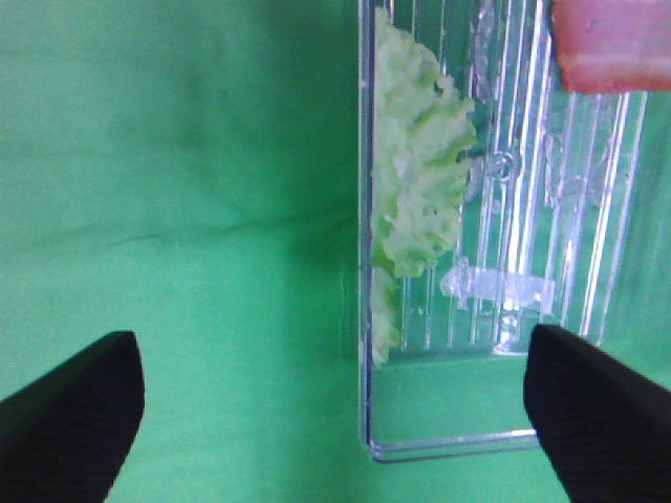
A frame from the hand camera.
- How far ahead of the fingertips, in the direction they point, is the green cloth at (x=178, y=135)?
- 0.100 m
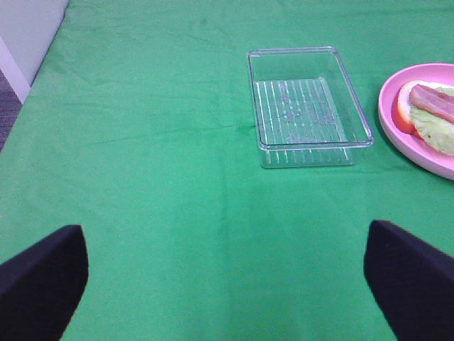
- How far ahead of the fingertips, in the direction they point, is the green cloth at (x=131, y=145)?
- 0.346 m
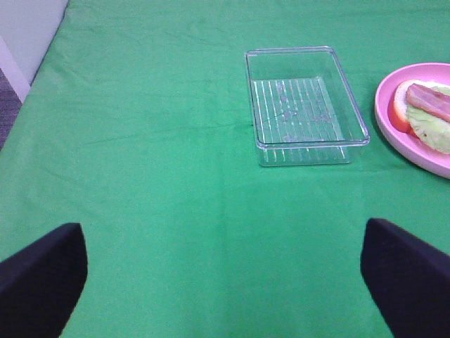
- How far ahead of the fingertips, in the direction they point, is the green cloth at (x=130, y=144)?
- 0.346 m
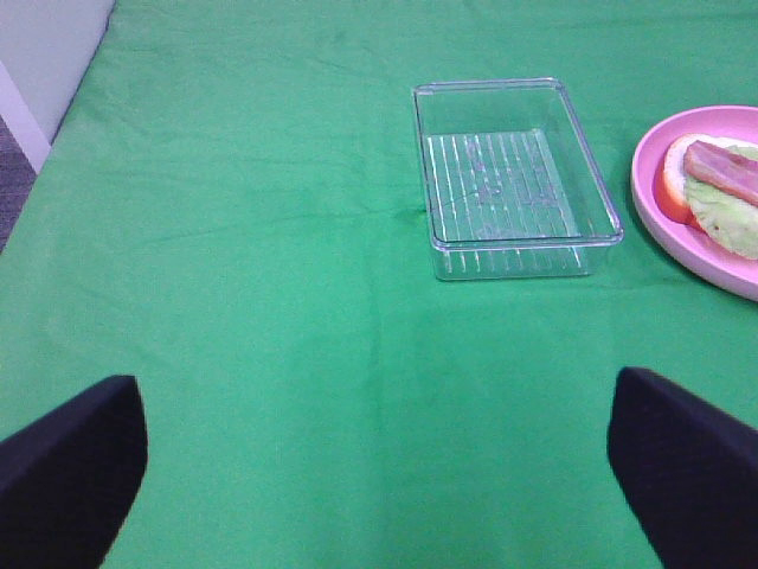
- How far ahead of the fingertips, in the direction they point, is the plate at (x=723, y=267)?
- 0.283 m
